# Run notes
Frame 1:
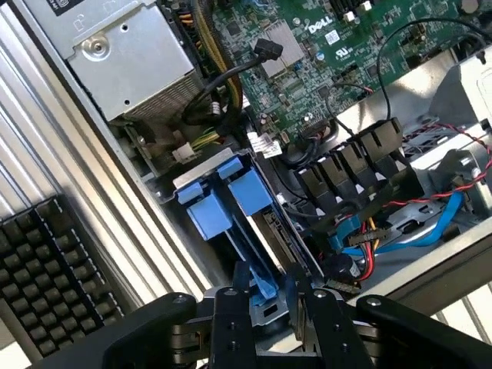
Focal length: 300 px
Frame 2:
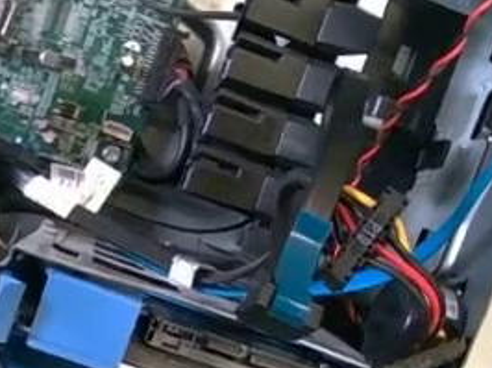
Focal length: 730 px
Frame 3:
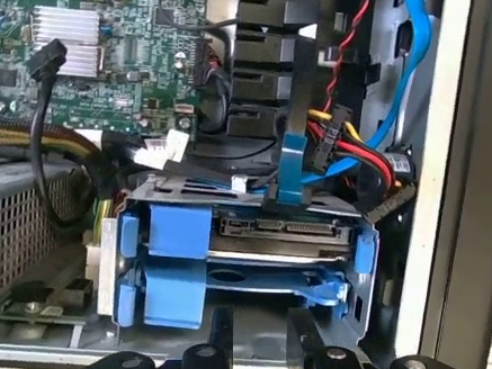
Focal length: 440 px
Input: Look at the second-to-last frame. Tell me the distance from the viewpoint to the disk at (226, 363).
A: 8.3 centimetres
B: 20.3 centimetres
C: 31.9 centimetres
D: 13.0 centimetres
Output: B
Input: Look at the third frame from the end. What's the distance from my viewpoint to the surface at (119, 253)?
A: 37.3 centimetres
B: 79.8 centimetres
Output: A
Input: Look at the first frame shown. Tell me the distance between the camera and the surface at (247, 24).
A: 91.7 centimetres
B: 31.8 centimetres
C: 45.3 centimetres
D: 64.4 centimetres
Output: B
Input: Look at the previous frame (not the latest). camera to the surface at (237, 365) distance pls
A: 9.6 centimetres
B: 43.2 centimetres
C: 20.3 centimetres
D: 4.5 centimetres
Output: C
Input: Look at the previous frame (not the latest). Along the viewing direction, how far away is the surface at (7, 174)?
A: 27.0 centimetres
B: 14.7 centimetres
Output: A
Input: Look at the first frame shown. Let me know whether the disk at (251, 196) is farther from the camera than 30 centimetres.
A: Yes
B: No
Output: B
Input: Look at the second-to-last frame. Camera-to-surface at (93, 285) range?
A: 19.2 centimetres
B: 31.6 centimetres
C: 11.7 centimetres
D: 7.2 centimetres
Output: A
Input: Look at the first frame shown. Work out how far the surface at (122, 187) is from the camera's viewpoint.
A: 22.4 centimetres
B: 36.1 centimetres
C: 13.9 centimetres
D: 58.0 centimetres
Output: B
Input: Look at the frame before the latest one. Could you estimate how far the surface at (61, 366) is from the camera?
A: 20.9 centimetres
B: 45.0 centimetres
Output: A
